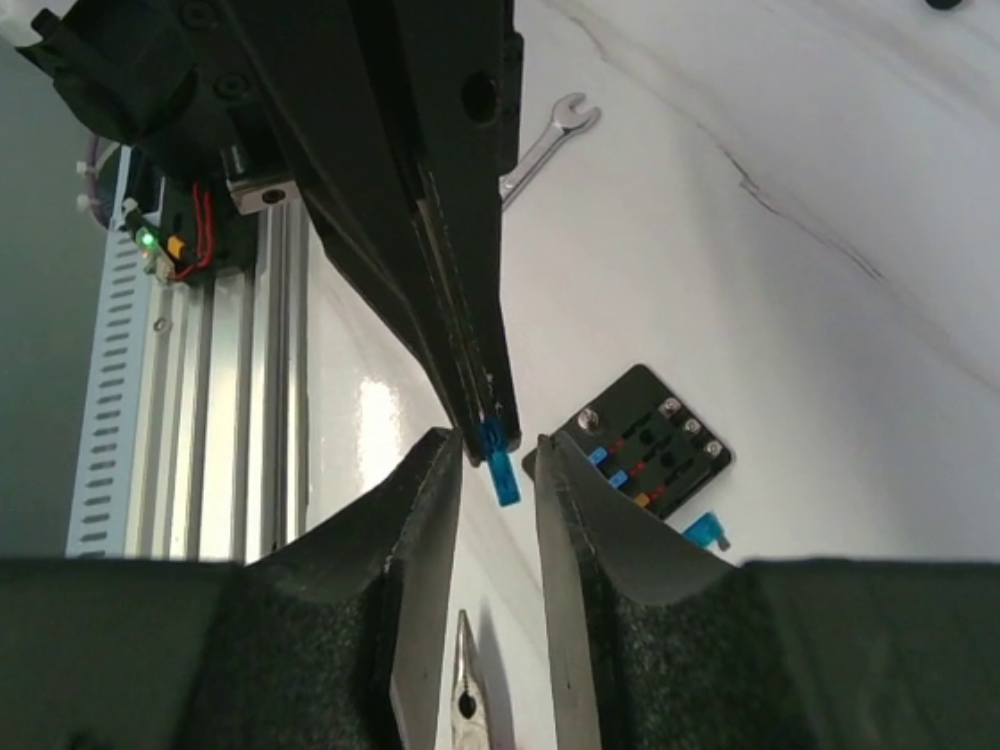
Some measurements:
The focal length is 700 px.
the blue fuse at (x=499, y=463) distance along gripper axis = 0.5 cm
